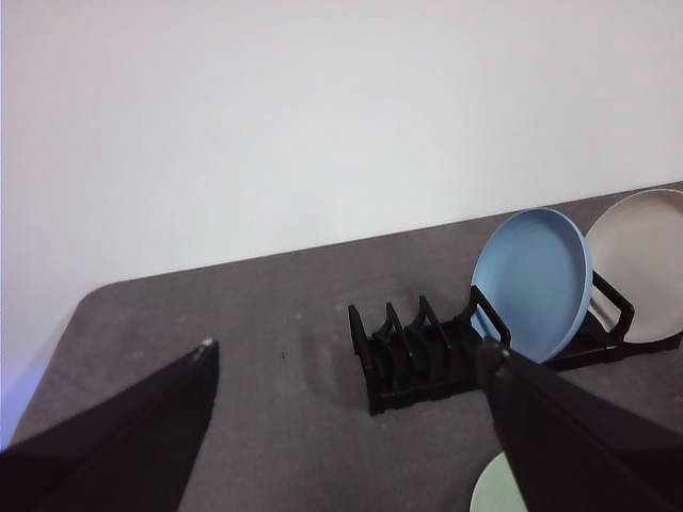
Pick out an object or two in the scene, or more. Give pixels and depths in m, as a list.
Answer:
- beige plate [645, 261]: 0.623 m
- rack [412, 357]: 0.612 m
- blue plate [533, 282]: 0.602 m

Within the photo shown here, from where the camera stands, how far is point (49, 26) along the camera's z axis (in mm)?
687

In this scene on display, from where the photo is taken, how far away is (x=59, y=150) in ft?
2.520

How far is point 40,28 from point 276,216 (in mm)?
442

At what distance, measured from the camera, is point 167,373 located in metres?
0.108

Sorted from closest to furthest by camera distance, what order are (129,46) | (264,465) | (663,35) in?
(264,465) → (129,46) → (663,35)

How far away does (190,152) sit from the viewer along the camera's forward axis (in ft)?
2.629

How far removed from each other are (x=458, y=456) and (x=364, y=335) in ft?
0.556

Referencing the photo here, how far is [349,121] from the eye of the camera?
2.680 ft

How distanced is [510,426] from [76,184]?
852mm

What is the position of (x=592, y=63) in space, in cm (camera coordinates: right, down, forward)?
(41.4, -33.0, 82.9)

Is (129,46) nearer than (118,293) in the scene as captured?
Yes

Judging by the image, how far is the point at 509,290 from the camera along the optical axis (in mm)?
637

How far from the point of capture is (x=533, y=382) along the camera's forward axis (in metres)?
0.102

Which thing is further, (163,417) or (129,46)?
(129,46)

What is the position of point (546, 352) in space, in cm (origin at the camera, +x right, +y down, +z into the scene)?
(21.9, 10.7, 54.0)

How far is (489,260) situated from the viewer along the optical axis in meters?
0.663

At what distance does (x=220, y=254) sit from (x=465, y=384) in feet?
1.709
